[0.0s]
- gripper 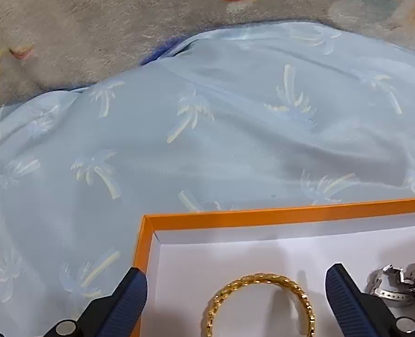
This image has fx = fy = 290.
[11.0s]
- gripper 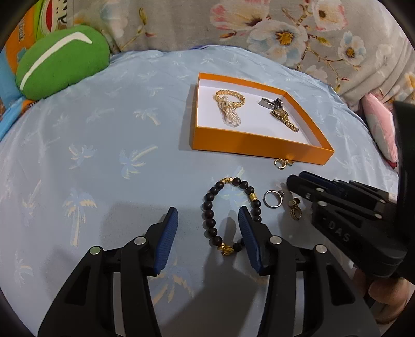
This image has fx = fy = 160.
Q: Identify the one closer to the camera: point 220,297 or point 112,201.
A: point 220,297
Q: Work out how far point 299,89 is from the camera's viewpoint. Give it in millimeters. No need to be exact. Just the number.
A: 392
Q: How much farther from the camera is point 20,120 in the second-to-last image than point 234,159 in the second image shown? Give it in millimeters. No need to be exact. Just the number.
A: 91
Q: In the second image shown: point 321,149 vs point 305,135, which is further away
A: point 305,135
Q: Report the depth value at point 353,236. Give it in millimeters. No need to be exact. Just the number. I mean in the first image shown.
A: 159
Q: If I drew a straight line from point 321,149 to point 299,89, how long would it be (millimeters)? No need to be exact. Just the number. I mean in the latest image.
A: 329
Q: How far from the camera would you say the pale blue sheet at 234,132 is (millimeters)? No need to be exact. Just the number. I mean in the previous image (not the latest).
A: 217
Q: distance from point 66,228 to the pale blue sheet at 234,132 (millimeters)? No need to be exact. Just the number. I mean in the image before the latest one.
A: 144
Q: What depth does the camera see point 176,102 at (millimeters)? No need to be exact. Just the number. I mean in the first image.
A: 243
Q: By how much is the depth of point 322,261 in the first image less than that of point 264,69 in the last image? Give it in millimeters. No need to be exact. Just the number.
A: 245
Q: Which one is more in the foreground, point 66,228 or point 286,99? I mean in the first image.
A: point 66,228
